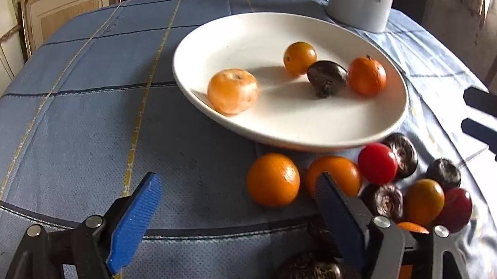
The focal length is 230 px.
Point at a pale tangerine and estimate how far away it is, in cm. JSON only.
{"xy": [232, 92], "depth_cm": 18.1}
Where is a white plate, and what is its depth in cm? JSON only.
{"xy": [241, 41], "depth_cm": 30.4}
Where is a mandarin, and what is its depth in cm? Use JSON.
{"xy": [367, 76], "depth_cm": 21.1}
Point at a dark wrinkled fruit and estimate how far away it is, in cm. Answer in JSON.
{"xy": [327, 79], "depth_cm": 20.9}
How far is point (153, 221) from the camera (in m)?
0.143
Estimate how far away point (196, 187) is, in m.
0.165
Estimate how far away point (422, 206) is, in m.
0.118
